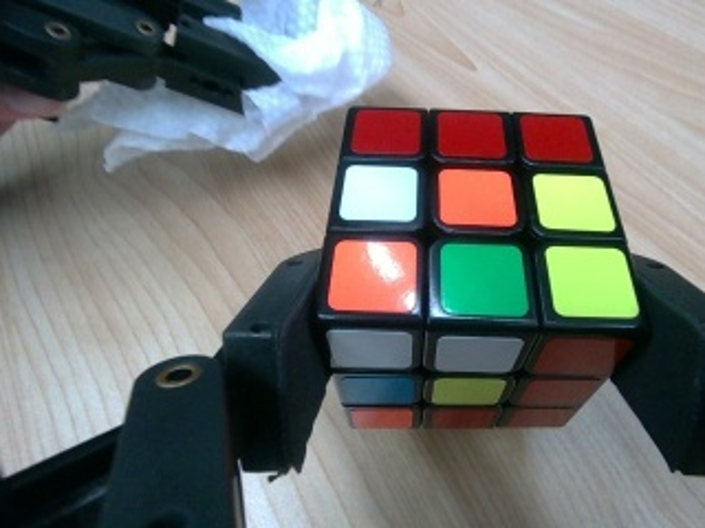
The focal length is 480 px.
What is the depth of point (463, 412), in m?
0.100
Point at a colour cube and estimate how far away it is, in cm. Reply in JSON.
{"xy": [481, 317], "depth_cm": 7.1}
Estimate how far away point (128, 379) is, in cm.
16.2
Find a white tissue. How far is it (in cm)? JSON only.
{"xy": [318, 38], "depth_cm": 15.9}
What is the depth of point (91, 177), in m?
0.221
